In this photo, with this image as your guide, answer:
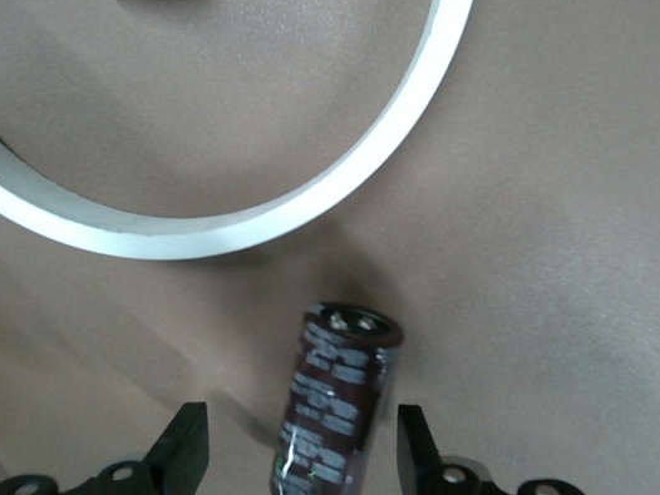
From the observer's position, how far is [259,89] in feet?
0.46

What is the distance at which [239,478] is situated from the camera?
173mm

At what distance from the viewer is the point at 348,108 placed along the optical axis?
0.14 metres

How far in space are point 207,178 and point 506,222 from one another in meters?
0.09

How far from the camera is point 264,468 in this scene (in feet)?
0.56

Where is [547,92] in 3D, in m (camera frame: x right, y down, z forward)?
(0.061, -0.044, 0.138)

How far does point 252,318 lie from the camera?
0.16 meters

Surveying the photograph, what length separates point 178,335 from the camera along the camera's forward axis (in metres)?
0.16

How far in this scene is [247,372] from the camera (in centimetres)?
16.2

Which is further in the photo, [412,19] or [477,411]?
[477,411]

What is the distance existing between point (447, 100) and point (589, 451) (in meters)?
0.13

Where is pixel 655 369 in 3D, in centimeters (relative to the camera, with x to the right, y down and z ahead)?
(10.7, 4.0, 15.7)

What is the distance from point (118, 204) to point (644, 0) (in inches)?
6.28

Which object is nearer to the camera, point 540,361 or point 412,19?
point 412,19

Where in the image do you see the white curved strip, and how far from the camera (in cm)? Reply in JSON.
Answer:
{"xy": [304, 198], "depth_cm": 13.4}

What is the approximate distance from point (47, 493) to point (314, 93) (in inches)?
4.69

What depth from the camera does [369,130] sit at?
140mm
